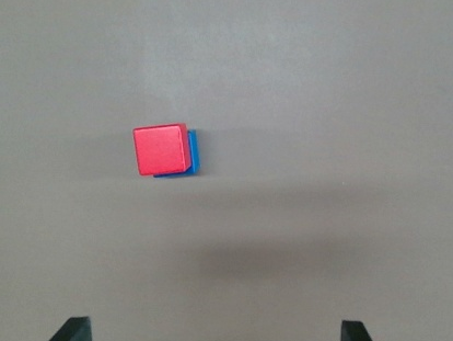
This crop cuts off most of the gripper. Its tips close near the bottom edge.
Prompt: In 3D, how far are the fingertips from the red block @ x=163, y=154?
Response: 294 mm

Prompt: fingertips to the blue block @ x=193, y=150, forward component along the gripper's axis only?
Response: 340 mm

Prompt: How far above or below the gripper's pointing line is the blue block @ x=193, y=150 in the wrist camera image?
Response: up 49 mm

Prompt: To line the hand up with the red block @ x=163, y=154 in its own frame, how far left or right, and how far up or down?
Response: left 73 mm / up 49 mm

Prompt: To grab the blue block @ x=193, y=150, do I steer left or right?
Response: left

